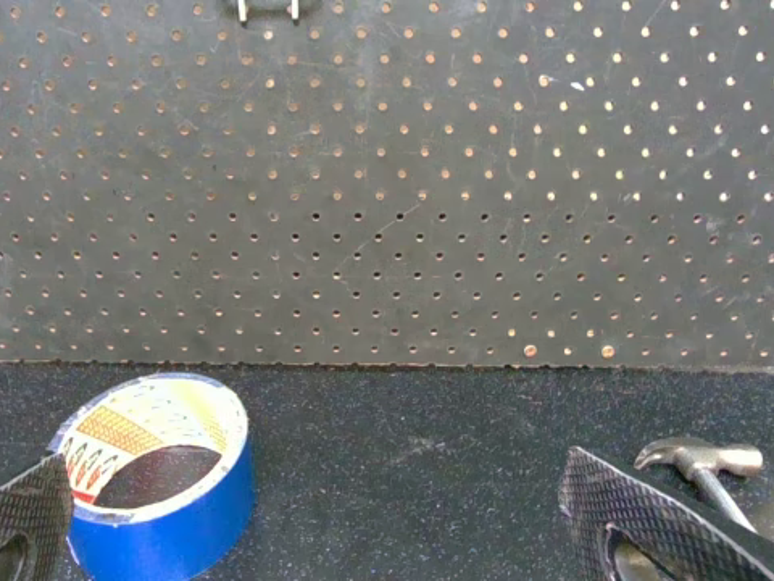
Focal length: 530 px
Query: To increase the gap between the blue tape roll at pixel (160,470) and the hammer at pixel (705,465) by moving only the blue tape roll at pixel (160,470), do I sweep it right or left in the image?
Result: Left.
Query: To tow the hammer at pixel (705,465) farther from the blue tape roll at pixel (160,470), which way should the robot drag it, right or left?
Result: Right.
